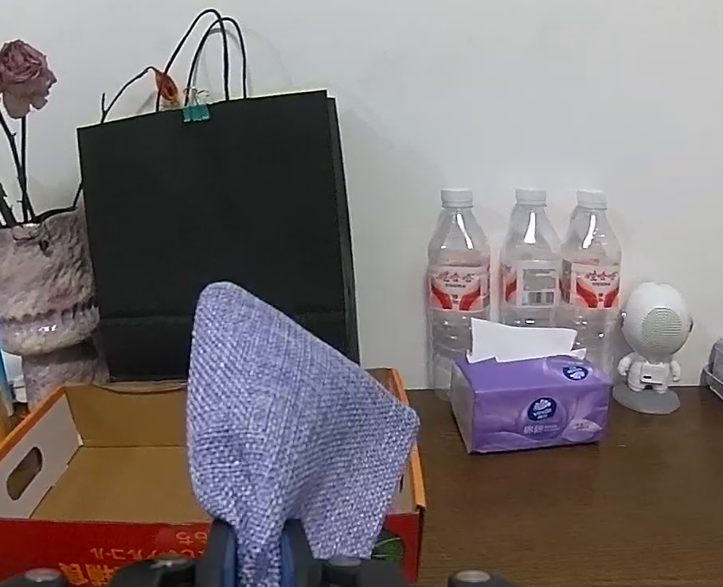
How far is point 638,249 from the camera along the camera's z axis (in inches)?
24.73

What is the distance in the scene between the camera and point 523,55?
58.7 centimetres

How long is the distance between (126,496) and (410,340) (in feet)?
1.17

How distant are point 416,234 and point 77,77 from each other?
0.44 m

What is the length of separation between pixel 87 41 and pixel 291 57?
0.809ft

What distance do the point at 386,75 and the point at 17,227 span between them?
1.372 ft

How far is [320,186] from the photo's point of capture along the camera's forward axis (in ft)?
1.69

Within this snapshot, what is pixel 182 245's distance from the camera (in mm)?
541

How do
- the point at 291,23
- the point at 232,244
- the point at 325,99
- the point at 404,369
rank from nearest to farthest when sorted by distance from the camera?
1. the point at 325,99
2. the point at 232,244
3. the point at 291,23
4. the point at 404,369

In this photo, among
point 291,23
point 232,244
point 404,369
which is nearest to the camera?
point 232,244

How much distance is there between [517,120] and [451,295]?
20.5cm

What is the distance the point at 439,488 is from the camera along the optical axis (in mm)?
469

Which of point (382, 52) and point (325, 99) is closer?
point (325, 99)

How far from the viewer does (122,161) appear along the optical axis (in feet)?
1.73

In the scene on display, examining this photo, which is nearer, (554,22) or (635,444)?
(635,444)

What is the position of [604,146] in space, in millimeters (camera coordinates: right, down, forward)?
(271, -168, 604)

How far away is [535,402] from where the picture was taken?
0.51m

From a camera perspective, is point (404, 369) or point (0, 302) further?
point (404, 369)

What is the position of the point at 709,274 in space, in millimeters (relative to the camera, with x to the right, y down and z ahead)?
(421, -41, 626)

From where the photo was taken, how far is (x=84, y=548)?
0.32 metres

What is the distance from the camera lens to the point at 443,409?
2.026ft

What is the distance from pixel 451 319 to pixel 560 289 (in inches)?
4.82

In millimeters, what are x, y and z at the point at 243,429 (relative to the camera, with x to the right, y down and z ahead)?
(-30, 35, 146)
